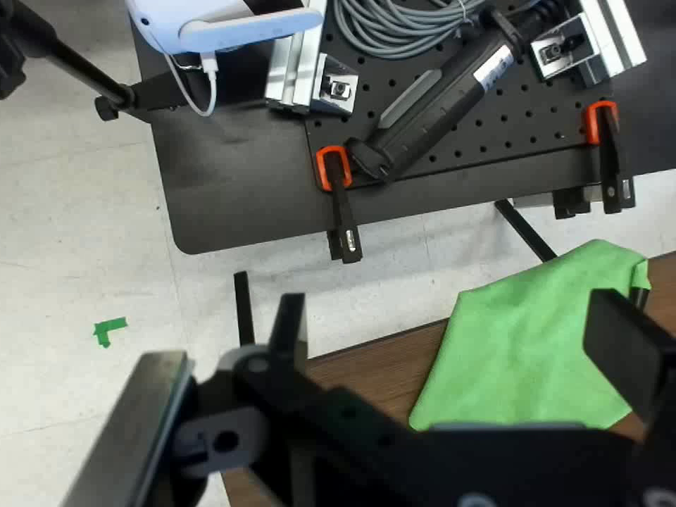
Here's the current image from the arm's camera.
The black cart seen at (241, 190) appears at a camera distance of 0.522 metres.
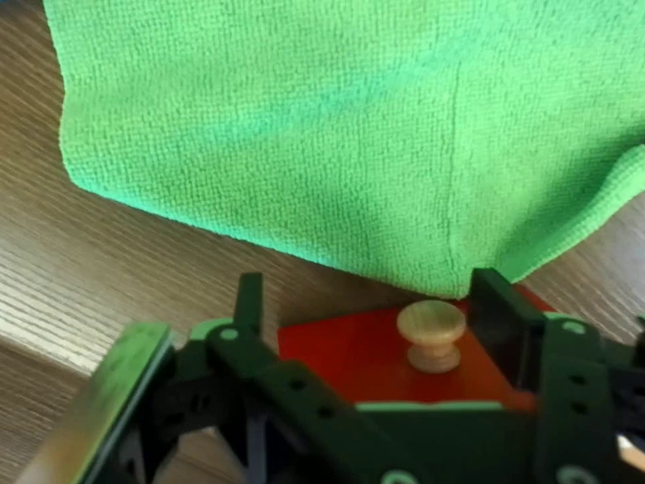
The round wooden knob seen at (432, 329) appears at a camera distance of 0.151 metres.
